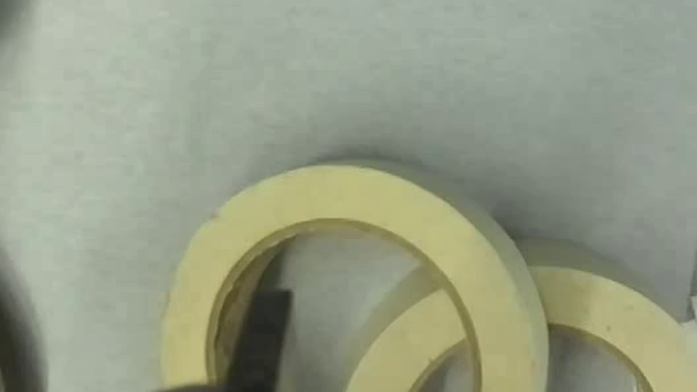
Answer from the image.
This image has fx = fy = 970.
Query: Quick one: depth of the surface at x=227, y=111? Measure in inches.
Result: ~11.6 inches.
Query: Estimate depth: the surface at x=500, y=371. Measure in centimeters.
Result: ~25.4 centimeters.
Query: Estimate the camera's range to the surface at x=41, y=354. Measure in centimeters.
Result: ~32.4 centimeters.
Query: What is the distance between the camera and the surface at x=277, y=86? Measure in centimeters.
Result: ~29.2 centimeters.
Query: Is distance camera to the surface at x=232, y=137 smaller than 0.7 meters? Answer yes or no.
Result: Yes.
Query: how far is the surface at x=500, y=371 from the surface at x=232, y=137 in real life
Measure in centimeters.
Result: ~10.8 centimeters.
